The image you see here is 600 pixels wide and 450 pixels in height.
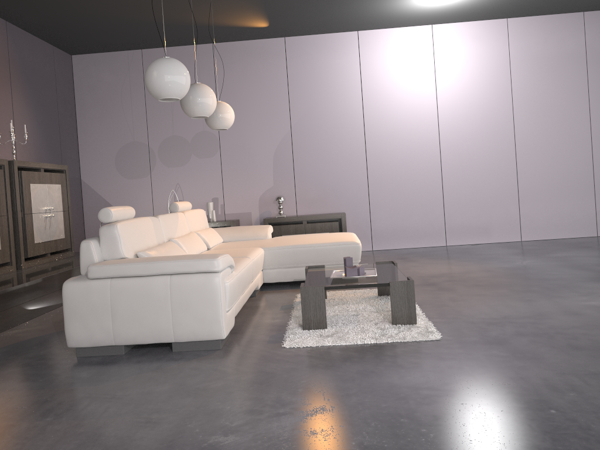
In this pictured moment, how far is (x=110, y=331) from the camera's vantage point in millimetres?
2967

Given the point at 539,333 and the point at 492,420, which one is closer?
the point at 492,420

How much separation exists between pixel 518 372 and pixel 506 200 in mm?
5076

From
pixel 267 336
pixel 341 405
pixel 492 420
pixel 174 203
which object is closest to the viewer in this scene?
pixel 492 420

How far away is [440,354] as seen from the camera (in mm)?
2628

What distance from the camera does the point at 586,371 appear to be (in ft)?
7.42

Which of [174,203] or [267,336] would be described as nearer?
[267,336]

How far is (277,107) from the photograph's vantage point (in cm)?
713

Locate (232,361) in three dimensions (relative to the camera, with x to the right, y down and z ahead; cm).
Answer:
(-36, 86, 275)

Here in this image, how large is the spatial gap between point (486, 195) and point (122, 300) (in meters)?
5.41

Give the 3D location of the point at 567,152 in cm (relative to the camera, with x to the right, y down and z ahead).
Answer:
(358, -63, 694)

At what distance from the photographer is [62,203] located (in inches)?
234

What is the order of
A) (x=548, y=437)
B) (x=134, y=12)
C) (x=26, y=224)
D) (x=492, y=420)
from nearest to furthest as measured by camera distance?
(x=548, y=437), (x=492, y=420), (x=26, y=224), (x=134, y=12)

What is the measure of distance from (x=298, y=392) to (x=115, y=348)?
130 cm

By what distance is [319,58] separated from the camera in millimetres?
7092

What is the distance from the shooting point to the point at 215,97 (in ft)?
14.4

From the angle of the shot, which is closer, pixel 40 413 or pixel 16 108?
pixel 40 413

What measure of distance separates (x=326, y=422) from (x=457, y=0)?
556cm

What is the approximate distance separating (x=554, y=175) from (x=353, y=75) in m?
3.02

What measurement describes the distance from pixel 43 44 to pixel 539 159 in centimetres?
662

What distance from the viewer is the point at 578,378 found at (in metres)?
2.19

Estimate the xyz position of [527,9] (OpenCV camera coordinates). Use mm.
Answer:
(2897, -2428, 6622)

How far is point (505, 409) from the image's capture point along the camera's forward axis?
1945mm
